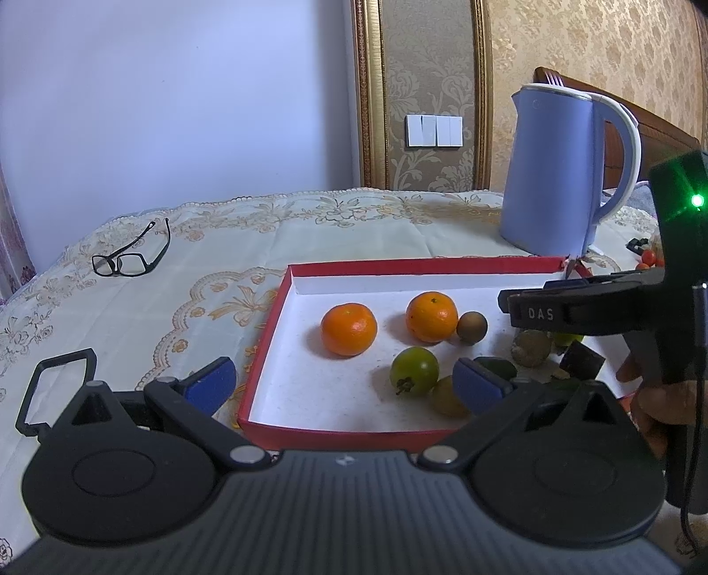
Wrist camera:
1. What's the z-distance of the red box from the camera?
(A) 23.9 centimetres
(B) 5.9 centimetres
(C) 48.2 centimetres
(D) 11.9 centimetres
A
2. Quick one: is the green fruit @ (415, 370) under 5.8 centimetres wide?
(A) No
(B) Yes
B
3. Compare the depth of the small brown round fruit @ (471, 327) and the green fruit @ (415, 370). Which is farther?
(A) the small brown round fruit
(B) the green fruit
A
